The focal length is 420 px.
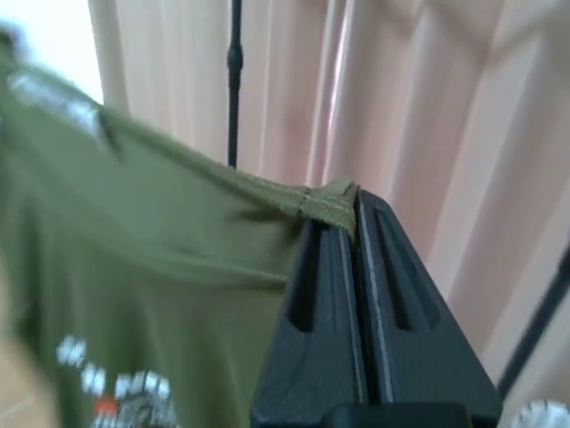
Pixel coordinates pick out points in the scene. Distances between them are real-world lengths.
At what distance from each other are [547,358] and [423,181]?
404 mm

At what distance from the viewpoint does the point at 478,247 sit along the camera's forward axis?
74.2 centimetres

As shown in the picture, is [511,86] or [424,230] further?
[424,230]

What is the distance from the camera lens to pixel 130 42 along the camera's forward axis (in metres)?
1.205

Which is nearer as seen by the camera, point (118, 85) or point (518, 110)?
point (518, 110)

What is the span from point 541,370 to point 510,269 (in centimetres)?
17.4

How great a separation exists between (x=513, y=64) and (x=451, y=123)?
12.6cm

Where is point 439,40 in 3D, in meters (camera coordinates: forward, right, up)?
(0.611, 0.235, 0.263)

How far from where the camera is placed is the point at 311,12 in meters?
0.798

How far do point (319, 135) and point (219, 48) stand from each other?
13.46 inches

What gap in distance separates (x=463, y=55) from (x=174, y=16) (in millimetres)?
723

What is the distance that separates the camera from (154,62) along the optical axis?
3.653 ft

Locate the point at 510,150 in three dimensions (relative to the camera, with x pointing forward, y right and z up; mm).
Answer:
(639, 363, 102)

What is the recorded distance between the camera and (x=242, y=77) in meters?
0.955

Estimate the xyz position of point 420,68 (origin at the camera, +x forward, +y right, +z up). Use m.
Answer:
(0.639, 0.214, 0.229)

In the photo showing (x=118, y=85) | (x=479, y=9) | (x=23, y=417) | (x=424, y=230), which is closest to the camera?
(x=479, y=9)

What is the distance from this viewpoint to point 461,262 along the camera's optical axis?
0.779 m

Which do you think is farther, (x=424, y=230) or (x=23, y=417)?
(x=23, y=417)

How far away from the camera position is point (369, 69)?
2.495 feet

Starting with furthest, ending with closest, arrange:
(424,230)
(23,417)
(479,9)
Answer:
(23,417), (424,230), (479,9)

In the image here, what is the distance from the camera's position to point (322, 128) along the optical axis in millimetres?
858

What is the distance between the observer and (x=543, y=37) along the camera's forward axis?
21.70 inches

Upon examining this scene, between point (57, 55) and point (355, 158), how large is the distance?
47.32 inches
